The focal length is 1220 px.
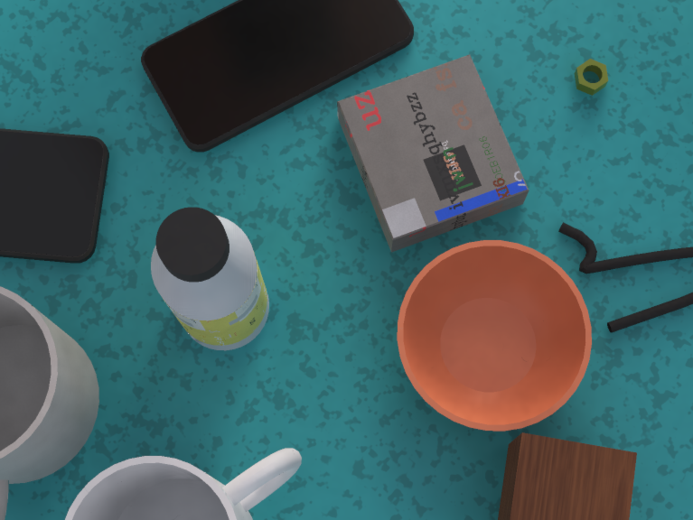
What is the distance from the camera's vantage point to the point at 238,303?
557 mm

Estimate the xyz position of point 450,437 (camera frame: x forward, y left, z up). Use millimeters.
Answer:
(626, -53, -91)

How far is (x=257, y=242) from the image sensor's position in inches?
25.68

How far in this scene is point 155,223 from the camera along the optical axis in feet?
2.151

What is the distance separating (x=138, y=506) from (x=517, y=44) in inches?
12.68

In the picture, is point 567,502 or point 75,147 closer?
point 567,502

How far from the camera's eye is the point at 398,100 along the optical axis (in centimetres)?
64.4

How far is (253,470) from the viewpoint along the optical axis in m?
0.538

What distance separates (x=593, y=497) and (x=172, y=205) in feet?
0.878

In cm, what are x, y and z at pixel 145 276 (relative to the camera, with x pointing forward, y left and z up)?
(64.8, 10.7, -0.9)

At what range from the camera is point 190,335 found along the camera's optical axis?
63.3 cm

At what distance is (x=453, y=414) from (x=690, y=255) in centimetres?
15.9

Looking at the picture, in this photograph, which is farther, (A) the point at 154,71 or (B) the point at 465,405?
(A) the point at 154,71

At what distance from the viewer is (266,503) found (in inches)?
24.34

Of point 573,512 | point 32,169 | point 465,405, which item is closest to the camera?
point 573,512

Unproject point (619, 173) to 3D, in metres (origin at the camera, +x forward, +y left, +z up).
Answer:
(0.660, -0.148, 0.047)

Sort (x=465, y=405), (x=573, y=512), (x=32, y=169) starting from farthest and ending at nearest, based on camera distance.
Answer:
(x=32, y=169) > (x=465, y=405) > (x=573, y=512)

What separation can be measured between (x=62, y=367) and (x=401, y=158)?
0.672 ft

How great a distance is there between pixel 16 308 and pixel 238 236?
12.2cm

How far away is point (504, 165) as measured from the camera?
0.635 meters

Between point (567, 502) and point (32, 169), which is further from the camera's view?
point (32, 169)

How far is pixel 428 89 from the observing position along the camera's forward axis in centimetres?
64.6

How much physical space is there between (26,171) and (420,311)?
22.4 centimetres
